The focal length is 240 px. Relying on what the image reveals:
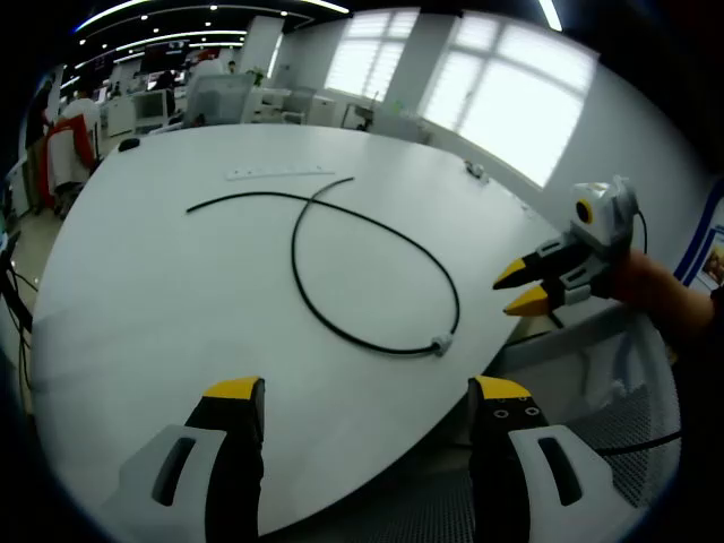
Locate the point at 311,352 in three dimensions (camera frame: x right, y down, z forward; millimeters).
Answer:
(-69, 101, 292)

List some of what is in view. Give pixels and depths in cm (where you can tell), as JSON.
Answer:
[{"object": "cable", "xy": [294, 242]}, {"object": "gland", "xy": [441, 343], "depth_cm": 31.1}]

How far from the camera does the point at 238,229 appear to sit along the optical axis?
0.48 m

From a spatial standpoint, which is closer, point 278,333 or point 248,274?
point 278,333

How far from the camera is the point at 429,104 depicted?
91.51 inches

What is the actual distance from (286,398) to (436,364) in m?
0.19

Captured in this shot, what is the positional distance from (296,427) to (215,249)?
384 mm

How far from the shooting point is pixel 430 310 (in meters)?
0.38

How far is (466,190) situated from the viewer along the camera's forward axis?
3.552 ft

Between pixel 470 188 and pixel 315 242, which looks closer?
pixel 315 242

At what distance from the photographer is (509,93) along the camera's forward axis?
158.4 cm

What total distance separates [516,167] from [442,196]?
5.648ft

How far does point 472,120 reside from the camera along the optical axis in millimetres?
2040

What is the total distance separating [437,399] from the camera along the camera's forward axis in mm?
253

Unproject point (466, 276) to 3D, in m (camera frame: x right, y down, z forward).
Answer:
(0.213, 0.006, 0.470)

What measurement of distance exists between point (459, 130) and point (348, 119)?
175.8 cm

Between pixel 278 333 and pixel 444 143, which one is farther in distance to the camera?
pixel 444 143

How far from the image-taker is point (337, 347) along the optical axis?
303 millimetres
